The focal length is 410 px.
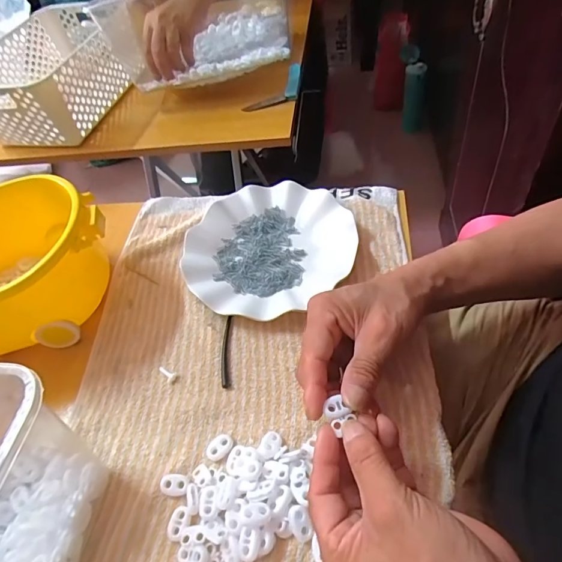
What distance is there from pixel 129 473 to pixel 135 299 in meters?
0.181

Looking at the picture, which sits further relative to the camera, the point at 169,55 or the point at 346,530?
the point at 169,55

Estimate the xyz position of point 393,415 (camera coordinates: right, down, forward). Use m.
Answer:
(0.090, 0.108, 0.328)

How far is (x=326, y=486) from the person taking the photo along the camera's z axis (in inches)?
10.26

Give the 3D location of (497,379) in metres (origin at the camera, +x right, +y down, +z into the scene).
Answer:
(0.207, 0.095, 0.394)

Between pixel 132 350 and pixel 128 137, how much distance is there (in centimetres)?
43.3

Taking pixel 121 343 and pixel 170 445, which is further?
pixel 121 343

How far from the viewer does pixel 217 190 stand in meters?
1.202

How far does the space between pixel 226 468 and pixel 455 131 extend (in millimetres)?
1182

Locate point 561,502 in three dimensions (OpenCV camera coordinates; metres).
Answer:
(0.188, 0.149, 0.276)

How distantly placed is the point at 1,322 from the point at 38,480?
143mm

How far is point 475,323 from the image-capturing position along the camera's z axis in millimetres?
429

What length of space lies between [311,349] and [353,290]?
2.15 inches

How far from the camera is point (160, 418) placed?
36.0cm

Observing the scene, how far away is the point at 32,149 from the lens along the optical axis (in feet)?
2.209

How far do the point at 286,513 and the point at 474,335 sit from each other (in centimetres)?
26.0

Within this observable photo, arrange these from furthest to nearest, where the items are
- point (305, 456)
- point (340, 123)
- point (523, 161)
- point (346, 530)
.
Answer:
point (340, 123) > point (523, 161) > point (305, 456) > point (346, 530)

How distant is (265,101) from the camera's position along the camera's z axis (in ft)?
2.227

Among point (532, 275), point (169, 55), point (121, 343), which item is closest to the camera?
point (532, 275)

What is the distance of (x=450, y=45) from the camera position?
118.0cm

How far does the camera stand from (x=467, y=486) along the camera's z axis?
13.84 inches

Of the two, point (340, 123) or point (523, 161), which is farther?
point (340, 123)

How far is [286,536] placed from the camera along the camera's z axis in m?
0.286
